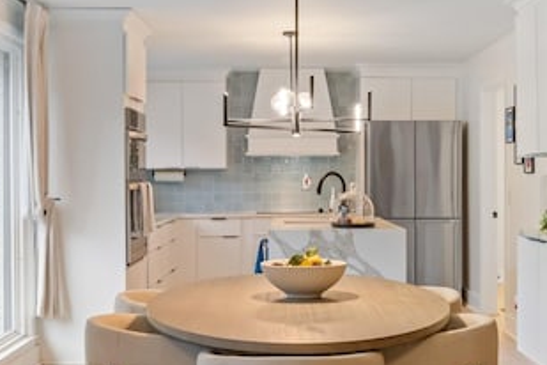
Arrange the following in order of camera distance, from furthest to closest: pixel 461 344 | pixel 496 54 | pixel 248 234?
pixel 248 234
pixel 496 54
pixel 461 344

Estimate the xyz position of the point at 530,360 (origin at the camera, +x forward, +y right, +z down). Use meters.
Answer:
(4.73, 1.67, 1.16)

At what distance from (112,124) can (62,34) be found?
71cm

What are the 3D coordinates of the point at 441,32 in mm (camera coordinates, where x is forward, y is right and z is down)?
(5866, 1351, -1199)

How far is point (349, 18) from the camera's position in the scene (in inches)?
210

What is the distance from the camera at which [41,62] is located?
191 inches

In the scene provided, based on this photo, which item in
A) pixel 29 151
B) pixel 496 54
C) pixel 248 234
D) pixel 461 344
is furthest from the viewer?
pixel 248 234

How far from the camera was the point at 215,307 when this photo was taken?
2856 mm

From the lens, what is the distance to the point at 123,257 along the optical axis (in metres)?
5.05

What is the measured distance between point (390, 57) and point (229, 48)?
158 cm

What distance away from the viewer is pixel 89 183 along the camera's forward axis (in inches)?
199

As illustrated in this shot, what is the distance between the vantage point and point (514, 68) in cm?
592

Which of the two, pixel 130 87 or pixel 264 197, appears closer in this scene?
pixel 130 87

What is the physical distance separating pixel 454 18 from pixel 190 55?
2672 mm

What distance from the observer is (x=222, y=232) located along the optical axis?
753cm

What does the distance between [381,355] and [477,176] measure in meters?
5.08

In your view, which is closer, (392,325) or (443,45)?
(392,325)

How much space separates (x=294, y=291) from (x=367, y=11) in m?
2.70

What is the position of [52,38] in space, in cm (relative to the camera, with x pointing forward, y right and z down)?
(512, -152, -99)

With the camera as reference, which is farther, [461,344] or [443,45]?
[443,45]

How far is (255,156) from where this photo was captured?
8053mm

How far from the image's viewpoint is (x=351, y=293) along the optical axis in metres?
3.22

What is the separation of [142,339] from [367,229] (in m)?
2.83
